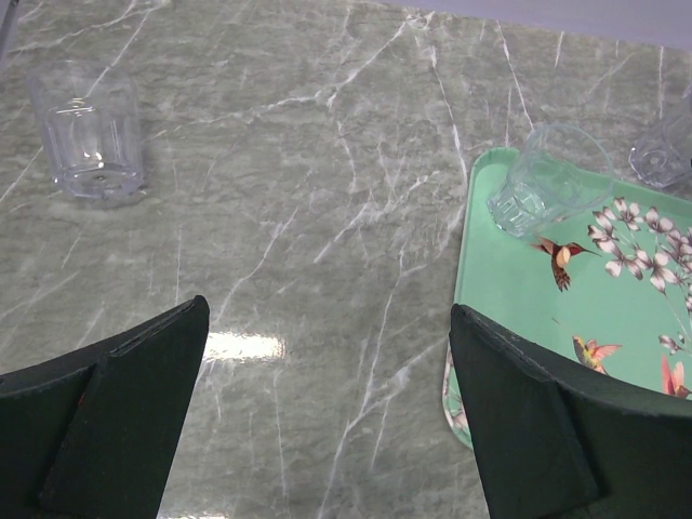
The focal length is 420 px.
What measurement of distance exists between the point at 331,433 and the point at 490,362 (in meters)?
0.277

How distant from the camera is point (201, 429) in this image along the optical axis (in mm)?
339

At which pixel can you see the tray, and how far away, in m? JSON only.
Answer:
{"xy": [509, 291], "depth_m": 0.416}

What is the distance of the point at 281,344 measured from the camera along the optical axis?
36.9cm

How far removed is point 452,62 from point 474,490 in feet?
1.498

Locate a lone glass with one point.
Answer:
(87, 136)

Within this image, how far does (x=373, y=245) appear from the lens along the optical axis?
0.412 m

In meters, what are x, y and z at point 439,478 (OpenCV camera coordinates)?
(0.081, 0.183, 0.356)

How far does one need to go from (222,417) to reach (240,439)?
0.023 m

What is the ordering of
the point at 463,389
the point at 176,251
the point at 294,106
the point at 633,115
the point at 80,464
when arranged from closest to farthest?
the point at 80,464, the point at 463,389, the point at 176,251, the point at 294,106, the point at 633,115

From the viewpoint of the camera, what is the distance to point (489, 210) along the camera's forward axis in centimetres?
44.3

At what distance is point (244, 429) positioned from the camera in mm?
344

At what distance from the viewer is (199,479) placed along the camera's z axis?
1.076 ft

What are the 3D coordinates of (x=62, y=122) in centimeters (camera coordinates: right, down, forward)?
(-22.1, -10.9, 32.8)

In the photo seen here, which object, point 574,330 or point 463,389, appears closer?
point 463,389

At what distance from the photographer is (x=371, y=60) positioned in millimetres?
483

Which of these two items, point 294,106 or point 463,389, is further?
point 294,106

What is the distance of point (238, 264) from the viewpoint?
385 millimetres

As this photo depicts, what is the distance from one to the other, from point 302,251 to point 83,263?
0.190 meters
